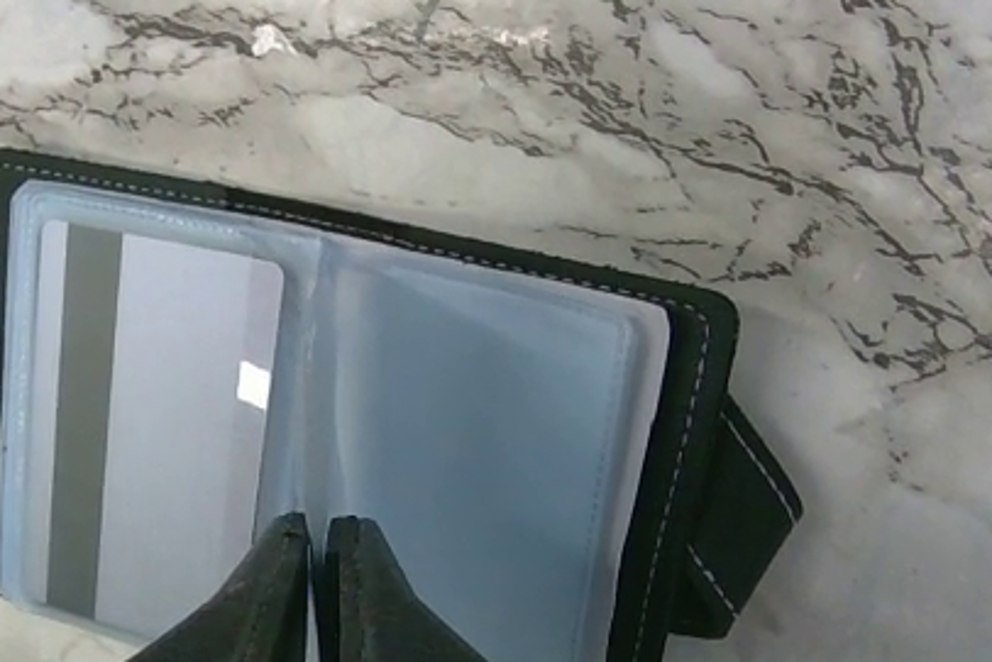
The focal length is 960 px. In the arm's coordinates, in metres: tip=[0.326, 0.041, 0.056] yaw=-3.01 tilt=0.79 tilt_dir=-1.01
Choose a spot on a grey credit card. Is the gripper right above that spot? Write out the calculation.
Grey credit card: at (152, 360)
Spot straight below the gripper: (395, 496)
Gap right in the image ≈ -0.052 m
Gap up in the image ≈ 0.023 m
Image right, in the arm's axes = (cos(yaw), sin(yaw)) = (cos(-3.01), sin(-3.01)) = (-0.991, -0.131)
Image up, in the arm's axes = (-sin(yaw), cos(yaw)) = (0.131, -0.991)
Move = gap right × image right + gap up × image up = -0.052 × (-0.991, -0.131) + 0.023 × (0.131, -0.991) = (0.055, -0.016) m
Goal = tip + move = (0.326, 0.041) + (0.055, -0.016) = (0.381, 0.025) m
Length of the move = √(0.055² + (-0.016)²) = 0.057 m
Lined up (within 0.02 m)? 0.057 ≥ 0.02, so no
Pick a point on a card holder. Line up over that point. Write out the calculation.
Card holder: at (516, 406)
Spot straight below the gripper: (395, 496)
Gap right in the image ≈ 0.023 m
Gap up in the image ≈ 0.018 m
Image right, in the arm's axes = (cos(yaw), sin(yaw)) = (cos(-3.01), sin(-3.01)) = (-0.991, -0.131)
Image up, in the arm's axes = (-sin(yaw), cos(yaw)) = (0.131, -0.991)
Move = gap right × image right + gap up × image up = 0.023 × (-0.991, -0.131) + 0.018 × (0.131, -0.991) = (-0.020, -0.021) m
Goal = tip + move = (0.326, 0.041) + (-0.020, -0.021) = (0.306, 0.020) m
Length of the move = √((-0.020)² + (-0.021)²) = 0.029 m
Lined up already (within 0.02 m)? 0.029 ≥ 0.02, so no
